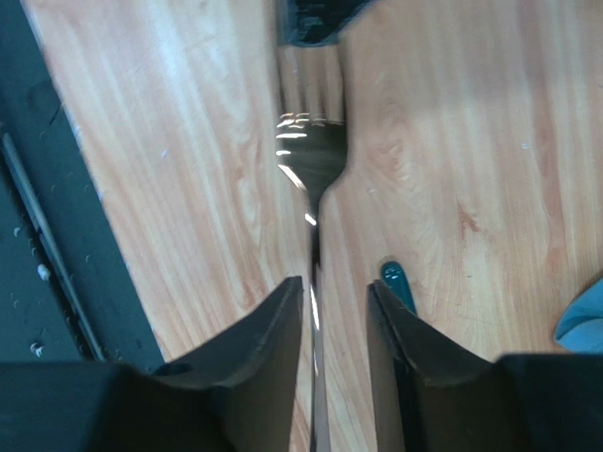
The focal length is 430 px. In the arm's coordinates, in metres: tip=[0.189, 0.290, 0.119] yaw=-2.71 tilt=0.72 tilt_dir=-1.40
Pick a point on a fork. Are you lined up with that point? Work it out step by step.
Fork: at (311, 134)
Going straight down, the gripper lands at: (293, 233)
Error right in the image: about 0.012 m
Error up in the image: about 0.056 m
Image right, in the arm's axes = (cos(yaw), sin(yaw)) = (cos(-2.71), sin(-2.71)) = (-0.908, -0.418)
Image up, in the arm's axes = (-sin(yaw), cos(yaw)) = (0.418, -0.908)
Move = error right * image right + error up * image up = 0.012 * (-0.908, -0.418) + 0.056 * (0.418, -0.908) = (0.013, -0.056) m
New position = tip + move = (0.189, 0.290) + (0.013, -0.056) = (0.202, 0.234) m
Length of the move = sqrt(0.013^2 + (-0.056)^2) = 0.057 m
Lined up (within 0.02 m)? 0.057 >= 0.02, so no
